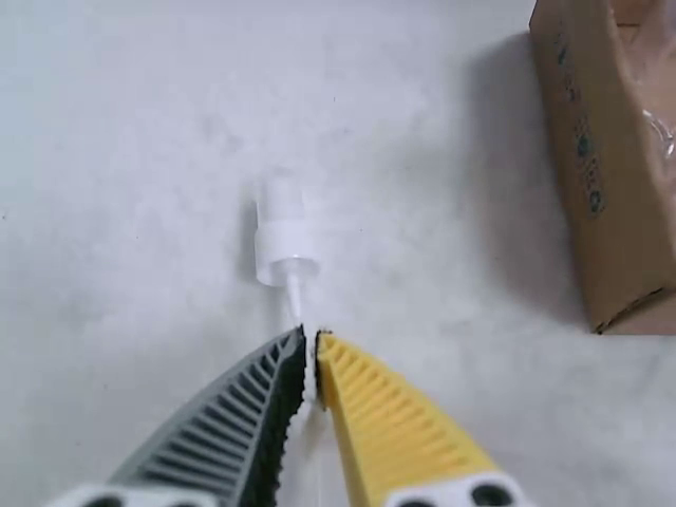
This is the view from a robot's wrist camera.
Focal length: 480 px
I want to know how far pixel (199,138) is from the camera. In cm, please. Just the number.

20.4

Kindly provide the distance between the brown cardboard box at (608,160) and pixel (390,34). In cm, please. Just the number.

12.1

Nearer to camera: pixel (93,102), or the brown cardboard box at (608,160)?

brown cardboard box at (608,160)

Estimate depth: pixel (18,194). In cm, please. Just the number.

19.4

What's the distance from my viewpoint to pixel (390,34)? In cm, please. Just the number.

22.6

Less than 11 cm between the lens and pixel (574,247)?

no

